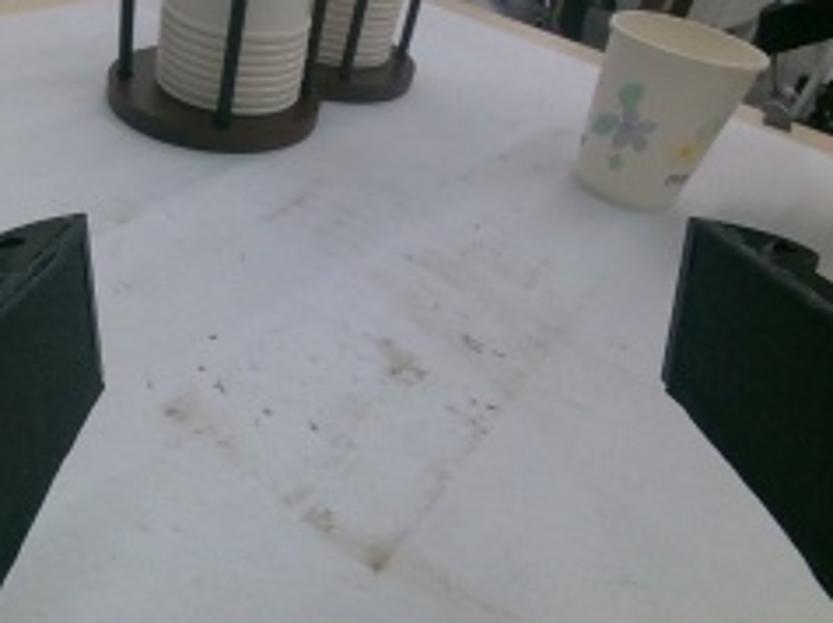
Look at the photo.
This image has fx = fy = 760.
> Compute the depth of the cup @ (677, 71) in camera coordinates. Report lengths in centimeters. Digits only.
33.4
> Before I pick it up, is the cup @ (677, 71) wider than 3 cm? (Y/N)
Y
> what length is the cup @ (677, 71)
Report lengths in centimeters. Digits only.
9.8
